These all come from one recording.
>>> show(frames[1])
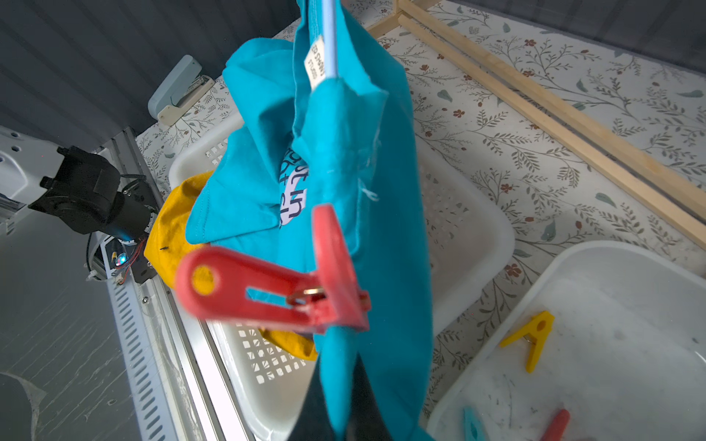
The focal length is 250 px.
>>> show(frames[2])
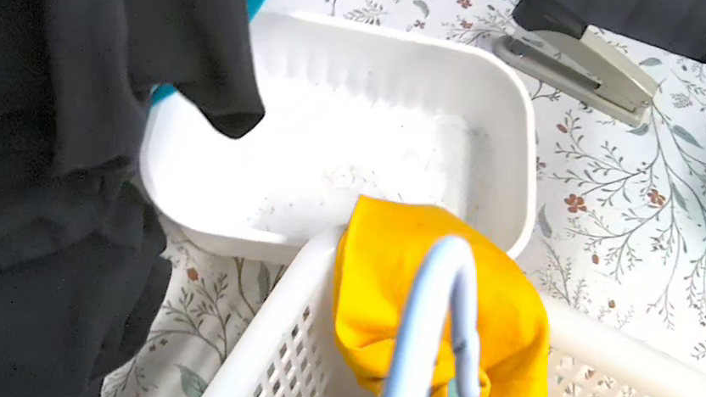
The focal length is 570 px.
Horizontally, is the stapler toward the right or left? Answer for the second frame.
Right.
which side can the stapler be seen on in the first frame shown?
Left.
